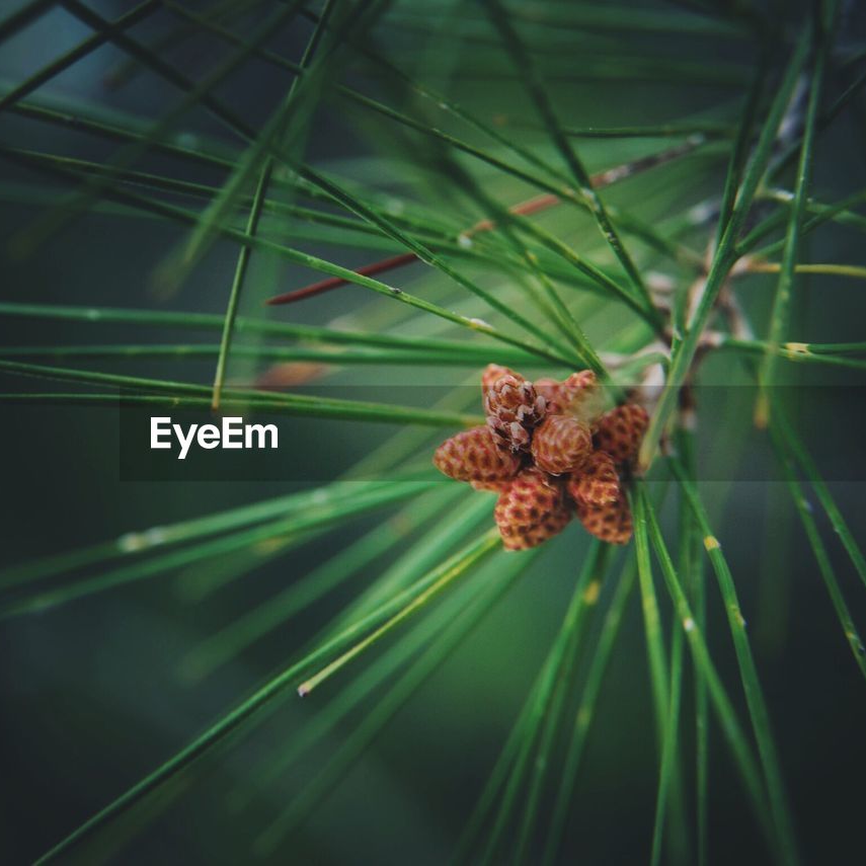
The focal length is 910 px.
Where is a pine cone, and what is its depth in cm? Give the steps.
Pixel: (475, 457)
Edge pixels: (436, 452), (521, 464)
Size in pixels = √((521 - 436)² + (464 - 452)²) = 86 px
True size ≈ 1.3 cm
Depth = focal length · true size / size in pixels = 910 · 1.3 / 86 = 13.8 cm
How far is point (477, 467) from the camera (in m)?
0.139
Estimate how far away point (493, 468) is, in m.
0.139
